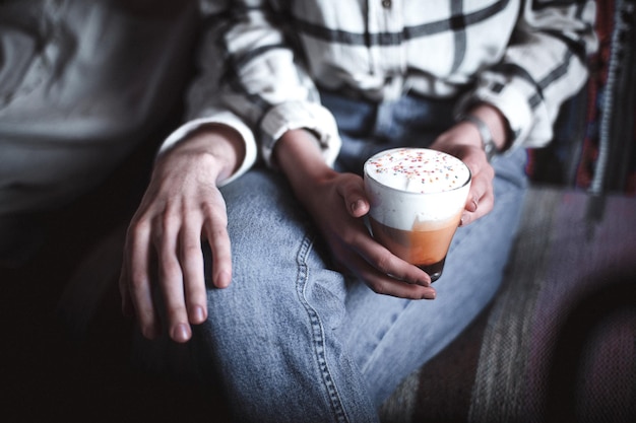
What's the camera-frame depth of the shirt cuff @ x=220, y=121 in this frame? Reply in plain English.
Close to 0.67 m.
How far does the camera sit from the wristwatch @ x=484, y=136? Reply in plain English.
It's 0.67 m away.
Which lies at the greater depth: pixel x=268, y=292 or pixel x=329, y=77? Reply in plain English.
That would be pixel x=329, y=77.
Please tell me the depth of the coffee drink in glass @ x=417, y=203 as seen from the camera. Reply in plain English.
0.52 m.
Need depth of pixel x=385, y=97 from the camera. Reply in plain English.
It's roughly 0.72 m from the lens.
